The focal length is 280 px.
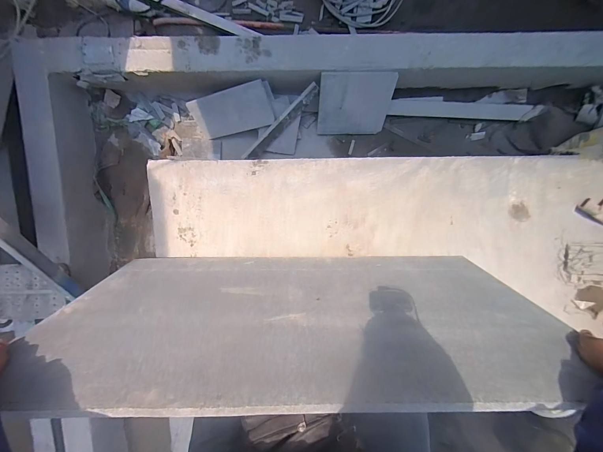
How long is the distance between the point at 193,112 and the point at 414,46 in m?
0.863

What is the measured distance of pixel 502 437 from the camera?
103.6cm

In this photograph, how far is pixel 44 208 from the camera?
104.0cm

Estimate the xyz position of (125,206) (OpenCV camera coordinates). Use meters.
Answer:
(-0.787, -0.087, 1.228)

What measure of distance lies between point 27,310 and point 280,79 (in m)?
1.318

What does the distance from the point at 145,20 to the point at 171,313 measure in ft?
3.804

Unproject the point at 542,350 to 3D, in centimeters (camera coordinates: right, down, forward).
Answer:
(46.6, 24.0, 53.3)

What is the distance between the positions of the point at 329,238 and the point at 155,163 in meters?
0.723

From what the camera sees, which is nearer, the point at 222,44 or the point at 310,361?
the point at 310,361

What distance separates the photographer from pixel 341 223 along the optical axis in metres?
1.069

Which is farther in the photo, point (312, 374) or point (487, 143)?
point (487, 143)

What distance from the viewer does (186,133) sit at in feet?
3.897

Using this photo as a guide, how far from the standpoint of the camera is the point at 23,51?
0.936 meters

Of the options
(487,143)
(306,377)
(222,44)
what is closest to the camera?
(306,377)

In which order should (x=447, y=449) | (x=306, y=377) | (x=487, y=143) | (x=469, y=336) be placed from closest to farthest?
1. (x=306, y=377)
2. (x=469, y=336)
3. (x=447, y=449)
4. (x=487, y=143)

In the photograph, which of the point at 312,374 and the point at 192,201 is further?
the point at 192,201

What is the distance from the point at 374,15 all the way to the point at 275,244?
3.289ft

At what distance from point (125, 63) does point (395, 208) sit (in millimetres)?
1099

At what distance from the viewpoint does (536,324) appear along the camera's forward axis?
612 mm

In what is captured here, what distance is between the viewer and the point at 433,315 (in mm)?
647

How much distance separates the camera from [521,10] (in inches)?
51.70

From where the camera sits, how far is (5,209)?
1.134m

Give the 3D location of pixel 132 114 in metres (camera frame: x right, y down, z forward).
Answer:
(-0.722, -0.475, 1.173)
